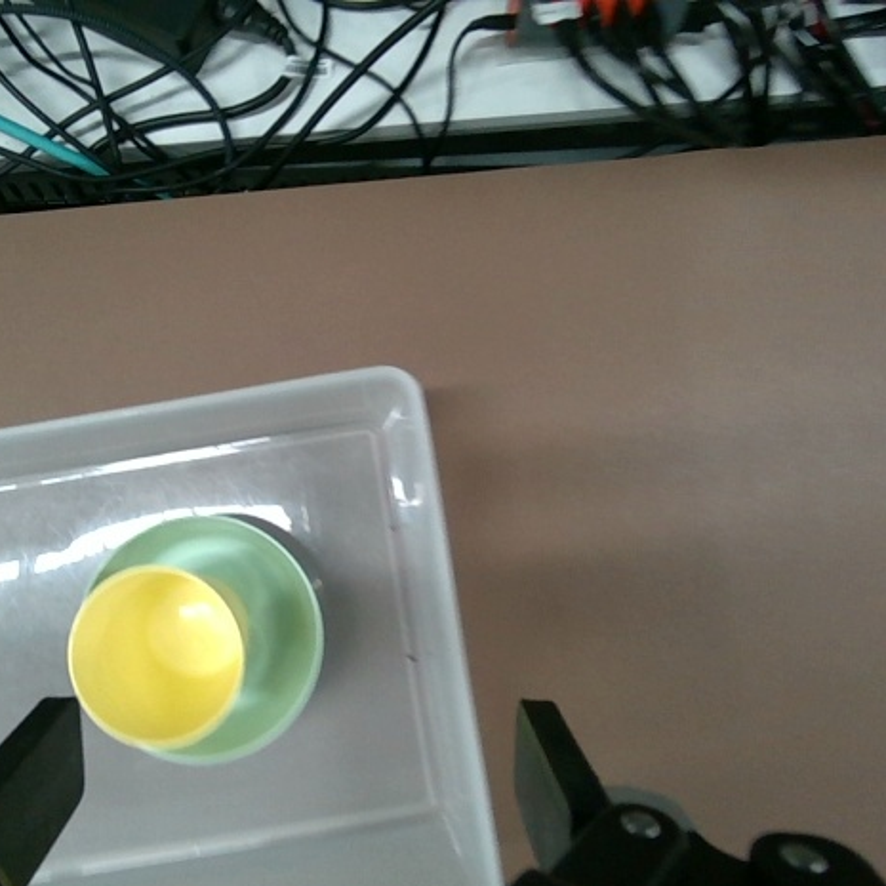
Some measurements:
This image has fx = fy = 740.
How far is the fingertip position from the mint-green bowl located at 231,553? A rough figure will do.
It's 0.21 m.

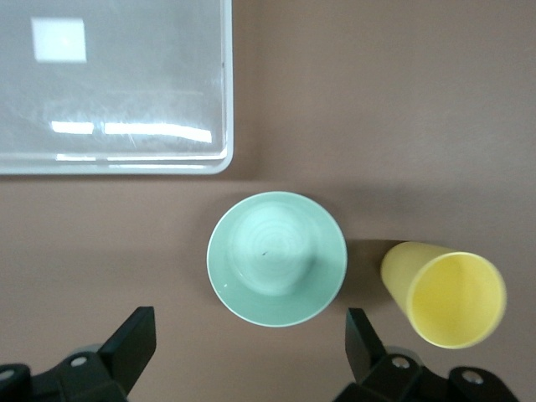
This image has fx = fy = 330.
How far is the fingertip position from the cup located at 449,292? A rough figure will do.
It's 0.23 m.

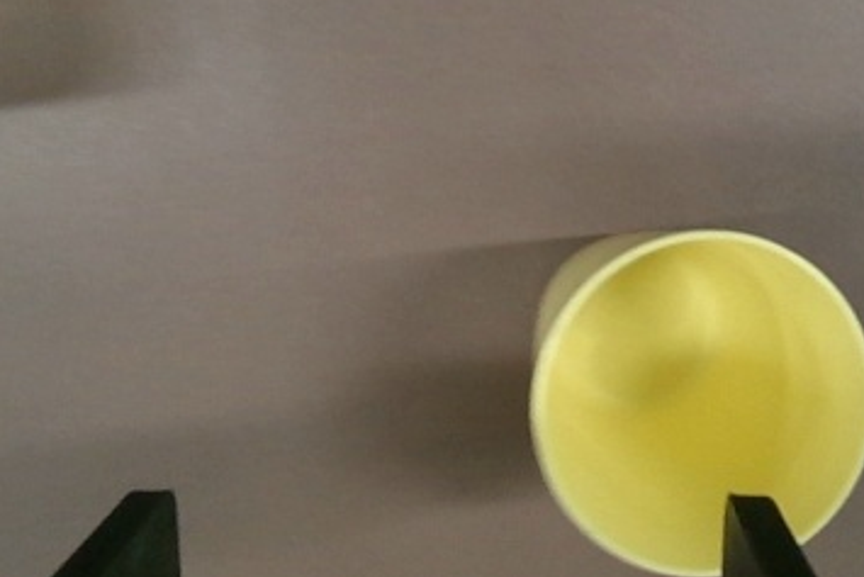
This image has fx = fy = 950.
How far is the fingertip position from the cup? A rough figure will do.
It's 0.13 m.

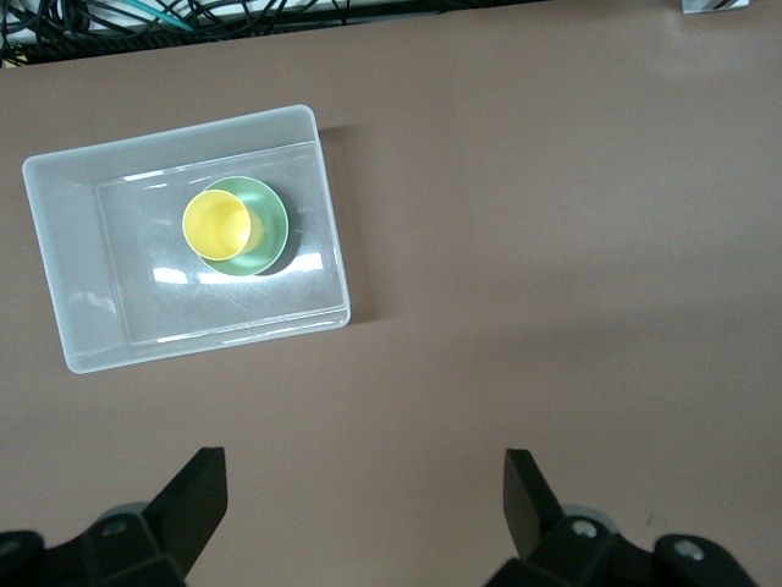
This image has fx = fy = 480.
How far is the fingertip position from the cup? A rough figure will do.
It's 0.45 m.

